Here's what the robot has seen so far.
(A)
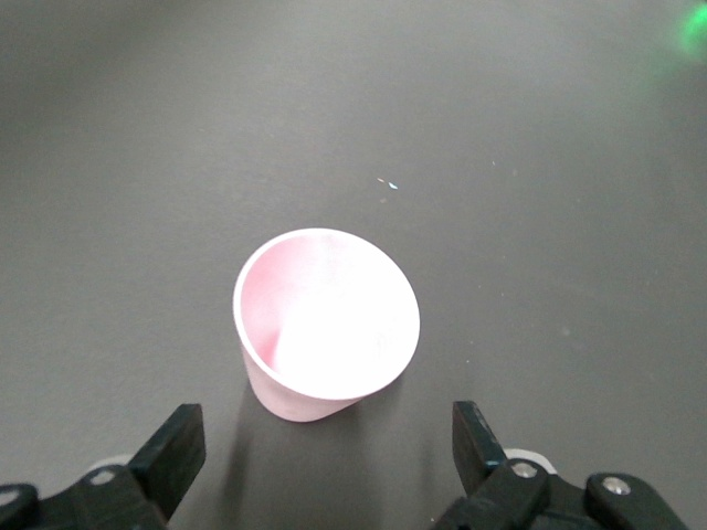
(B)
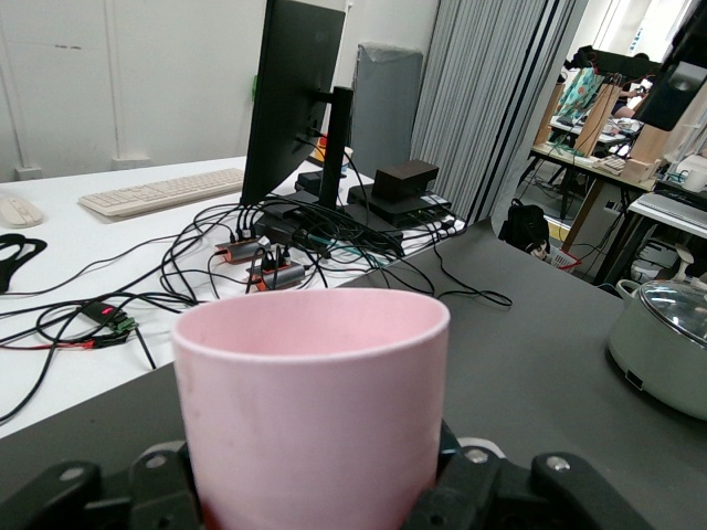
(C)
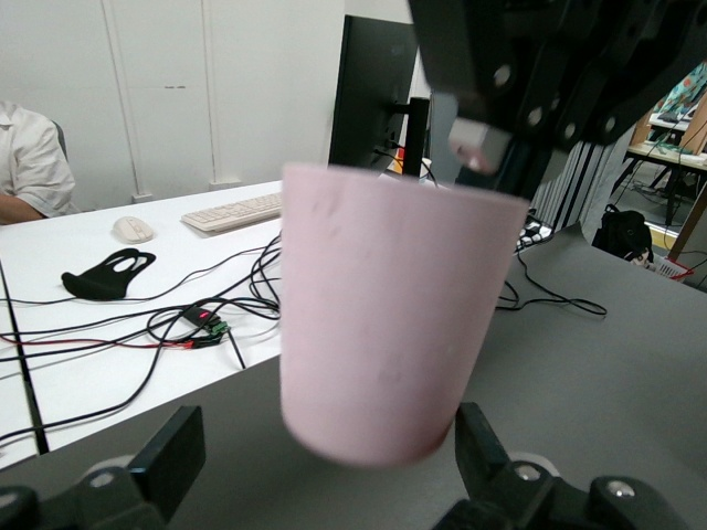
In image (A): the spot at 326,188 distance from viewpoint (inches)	12.3
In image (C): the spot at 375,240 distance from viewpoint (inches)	3.9
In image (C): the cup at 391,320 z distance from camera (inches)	4.1
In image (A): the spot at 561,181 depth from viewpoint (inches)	15.5
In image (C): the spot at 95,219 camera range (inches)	39.9
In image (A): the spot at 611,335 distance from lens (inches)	12.1
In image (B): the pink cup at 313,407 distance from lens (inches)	3.2
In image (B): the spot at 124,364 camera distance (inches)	22.8
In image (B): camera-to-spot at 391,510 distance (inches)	3.8
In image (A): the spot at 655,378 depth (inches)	11.7
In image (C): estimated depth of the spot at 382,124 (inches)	35.1
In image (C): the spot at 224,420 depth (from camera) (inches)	21.4
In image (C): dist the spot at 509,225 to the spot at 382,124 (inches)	33.1
